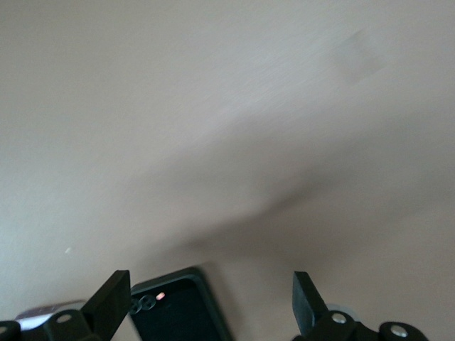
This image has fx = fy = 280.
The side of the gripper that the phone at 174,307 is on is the left.
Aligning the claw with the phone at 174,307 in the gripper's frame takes 3.5 centimeters left and 5.2 centimeters down.
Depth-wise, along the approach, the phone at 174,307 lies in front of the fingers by 5.5 centimeters.
